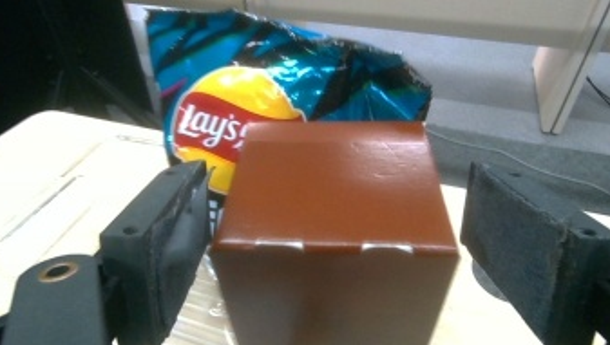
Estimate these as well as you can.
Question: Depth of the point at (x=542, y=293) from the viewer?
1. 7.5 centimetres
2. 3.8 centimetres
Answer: 1. 7.5 centimetres

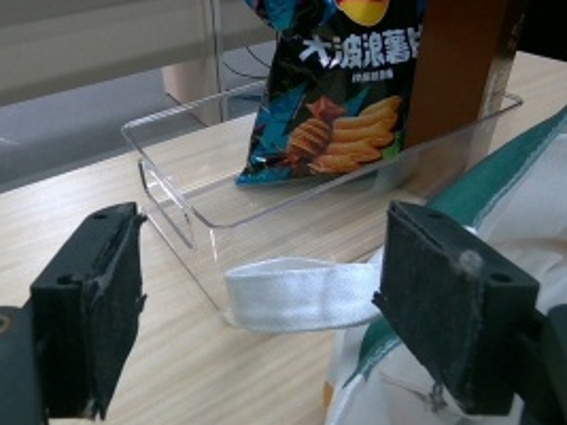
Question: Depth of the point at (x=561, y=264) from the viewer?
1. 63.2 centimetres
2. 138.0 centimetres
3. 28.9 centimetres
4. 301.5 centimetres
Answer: 3. 28.9 centimetres

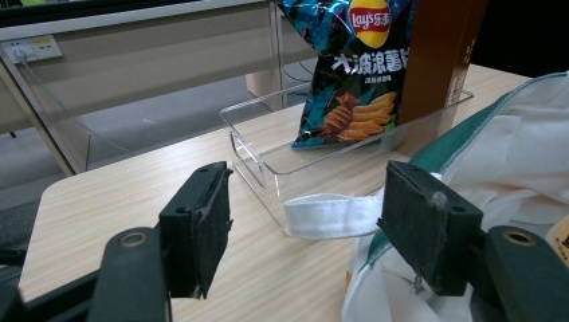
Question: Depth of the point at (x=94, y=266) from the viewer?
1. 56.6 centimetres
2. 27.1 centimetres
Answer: 2. 27.1 centimetres

